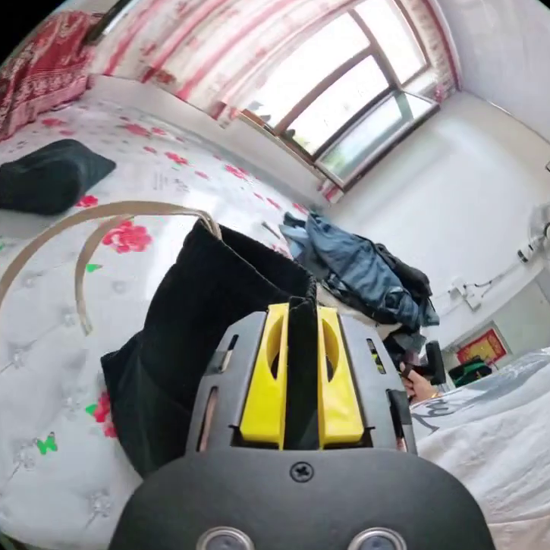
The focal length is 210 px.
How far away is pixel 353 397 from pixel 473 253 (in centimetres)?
211.1

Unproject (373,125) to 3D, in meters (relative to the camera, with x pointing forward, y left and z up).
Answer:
(1.844, -0.970, 1.649)

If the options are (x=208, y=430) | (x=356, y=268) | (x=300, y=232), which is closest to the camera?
(x=208, y=430)

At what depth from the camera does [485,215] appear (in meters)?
1.256

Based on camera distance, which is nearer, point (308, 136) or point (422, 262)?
point (422, 262)

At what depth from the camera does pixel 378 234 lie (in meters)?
1.964

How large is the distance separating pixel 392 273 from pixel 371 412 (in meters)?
0.784

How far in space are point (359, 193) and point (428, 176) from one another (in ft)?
2.439

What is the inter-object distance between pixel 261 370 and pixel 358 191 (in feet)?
7.968

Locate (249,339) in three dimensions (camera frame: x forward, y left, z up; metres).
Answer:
(0.093, 0.012, -0.029)

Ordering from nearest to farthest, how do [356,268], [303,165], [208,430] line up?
[208,430]
[356,268]
[303,165]

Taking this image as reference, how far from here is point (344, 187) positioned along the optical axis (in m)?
1.955

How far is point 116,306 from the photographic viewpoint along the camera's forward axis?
328mm

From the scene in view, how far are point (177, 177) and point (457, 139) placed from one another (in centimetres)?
246.7

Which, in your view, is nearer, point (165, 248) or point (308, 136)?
point (165, 248)

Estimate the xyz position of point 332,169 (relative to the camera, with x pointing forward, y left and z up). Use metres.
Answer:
(2.194, -0.601, 1.193)

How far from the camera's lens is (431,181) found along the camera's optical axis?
162.0 cm

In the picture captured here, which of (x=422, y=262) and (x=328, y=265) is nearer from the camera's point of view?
(x=328, y=265)

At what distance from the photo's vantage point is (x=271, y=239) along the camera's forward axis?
38.80 inches

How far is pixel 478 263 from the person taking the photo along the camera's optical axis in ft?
4.243

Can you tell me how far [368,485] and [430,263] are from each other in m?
2.096

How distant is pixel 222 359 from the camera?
84 mm

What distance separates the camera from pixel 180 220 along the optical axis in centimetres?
64.3
